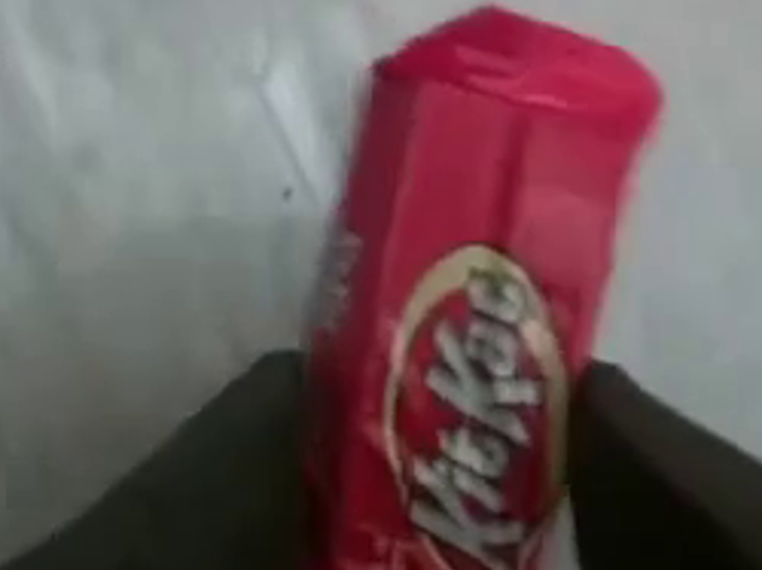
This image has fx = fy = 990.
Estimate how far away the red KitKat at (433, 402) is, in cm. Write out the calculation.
Real size ≈ 2.4 cm
Edge pixels: (313, 378), (564, 429)
Size in pixels = √((564 − 313)² + (429 − 378)²) = 256 px
Distance = focal length × real size ÷ size in pixels = 990 × 2.4 ÷ 256 = 9.3 cm
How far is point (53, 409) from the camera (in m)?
0.102
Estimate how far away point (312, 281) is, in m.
0.107
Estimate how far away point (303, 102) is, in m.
0.108
